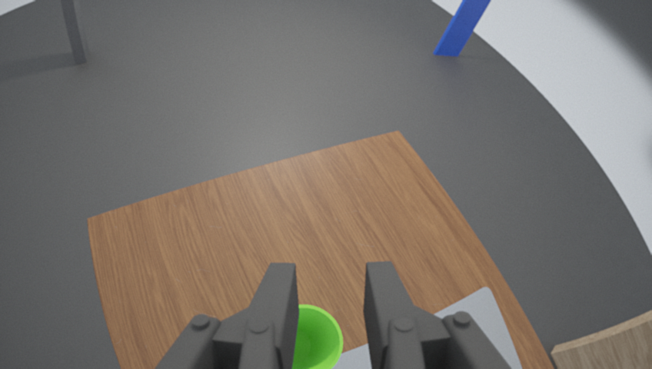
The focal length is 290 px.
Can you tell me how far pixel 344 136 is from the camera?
5.071ft

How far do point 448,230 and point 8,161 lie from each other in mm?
1937

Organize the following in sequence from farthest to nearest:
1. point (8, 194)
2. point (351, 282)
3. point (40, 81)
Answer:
point (40, 81)
point (8, 194)
point (351, 282)

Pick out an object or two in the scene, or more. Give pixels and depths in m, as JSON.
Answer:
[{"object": "cup", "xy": [317, 340], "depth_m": 0.291}]

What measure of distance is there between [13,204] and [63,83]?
34.91 inches

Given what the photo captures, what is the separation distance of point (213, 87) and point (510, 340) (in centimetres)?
169.4

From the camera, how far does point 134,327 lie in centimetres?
26.1

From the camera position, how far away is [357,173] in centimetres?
48.2

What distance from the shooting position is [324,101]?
1.677 meters

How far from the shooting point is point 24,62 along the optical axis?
123.3 cm

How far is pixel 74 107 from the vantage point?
117.4cm

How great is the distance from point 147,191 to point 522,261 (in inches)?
77.44

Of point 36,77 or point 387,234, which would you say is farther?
point 36,77

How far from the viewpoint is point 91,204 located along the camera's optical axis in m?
0.950

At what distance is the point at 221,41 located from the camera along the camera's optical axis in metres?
1.807

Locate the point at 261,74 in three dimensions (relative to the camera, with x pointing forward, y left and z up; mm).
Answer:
(1681, 401, 681)

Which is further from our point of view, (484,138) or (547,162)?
(547,162)

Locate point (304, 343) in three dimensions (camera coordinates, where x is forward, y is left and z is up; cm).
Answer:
(30.6, 2.5, -18.6)
